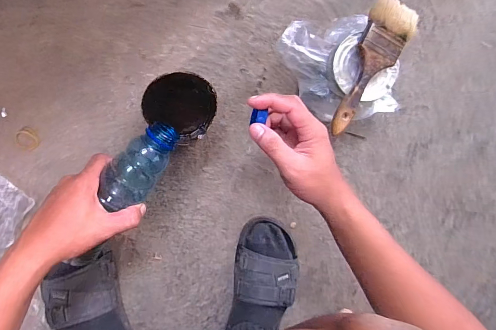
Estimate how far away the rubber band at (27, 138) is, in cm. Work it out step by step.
Opposite edges: (15, 138), (39, 138)
Real span ≈ 4.0 cm
Apparent span = 39 − 15 = 24 px
Focal length ≈ 320 px
Depth = focal length × real span / apparent span = 320 × 4.0 / 24 = 53.3 cm
